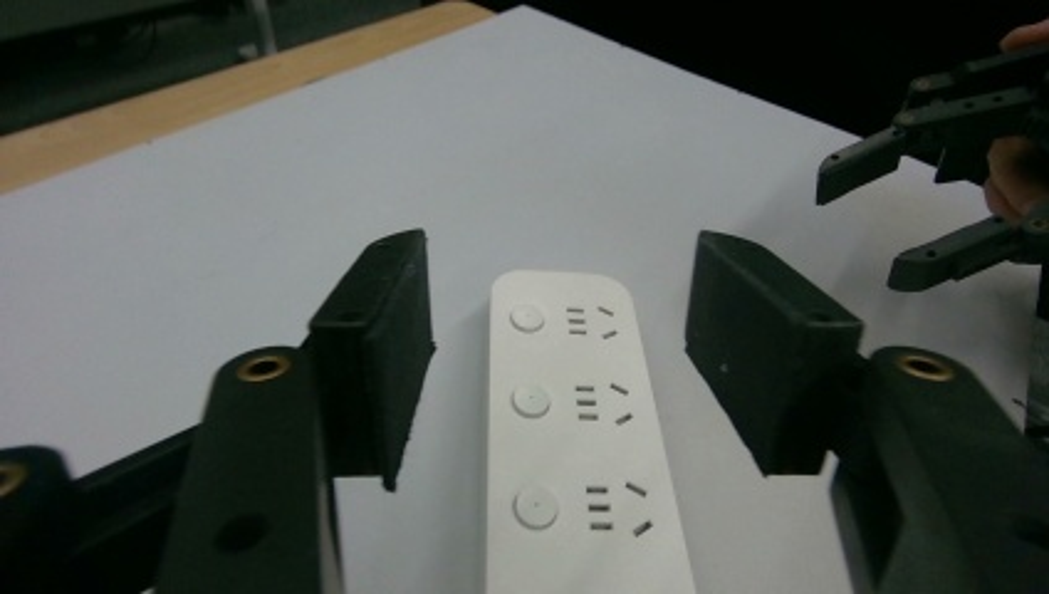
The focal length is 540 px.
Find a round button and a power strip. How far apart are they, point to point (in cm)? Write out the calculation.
Round button: at (533, 501), depth ≈ 18.4 cm
Power strip: at (585, 538), depth ≈ 17.9 cm
Difference across the image ≈ 2.0 cm
Depth difference = 18.4 − 17.9 = 0.5 cm
Straight-line distance = √(difference across the image² + depth difference²) = √(2.0² + 0.5²) = 2.1 cm
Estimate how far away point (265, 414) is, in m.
0.065
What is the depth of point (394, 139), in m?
0.383
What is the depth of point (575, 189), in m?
0.362
